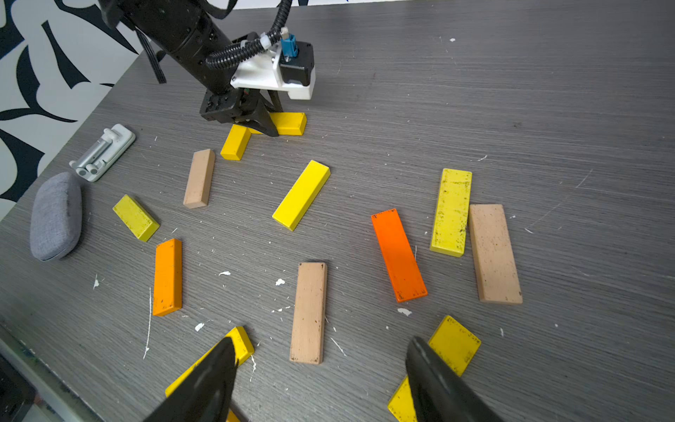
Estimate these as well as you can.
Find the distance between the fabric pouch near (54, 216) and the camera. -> around 14.8 in
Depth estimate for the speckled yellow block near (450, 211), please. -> around 9.6 in
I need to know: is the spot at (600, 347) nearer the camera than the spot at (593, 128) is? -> yes
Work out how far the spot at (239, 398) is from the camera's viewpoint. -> around 9.3 in
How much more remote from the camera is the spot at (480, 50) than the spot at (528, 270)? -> around 4.8 in
